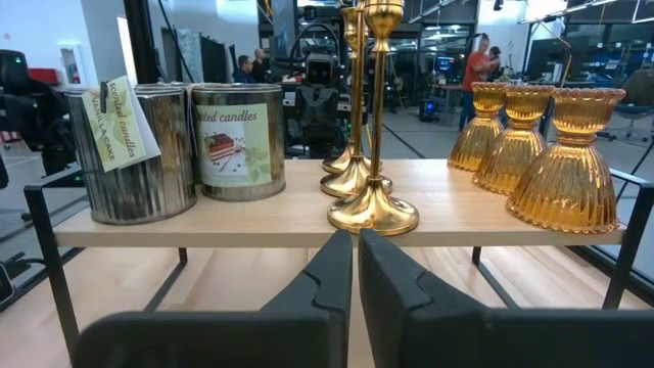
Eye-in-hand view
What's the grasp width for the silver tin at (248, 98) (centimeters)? 7.1 cm
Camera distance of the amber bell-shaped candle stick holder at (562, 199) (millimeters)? 233 mm
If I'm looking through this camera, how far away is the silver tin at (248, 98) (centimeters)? 25.6 cm
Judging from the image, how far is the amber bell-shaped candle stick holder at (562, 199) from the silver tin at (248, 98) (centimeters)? 24.1 cm
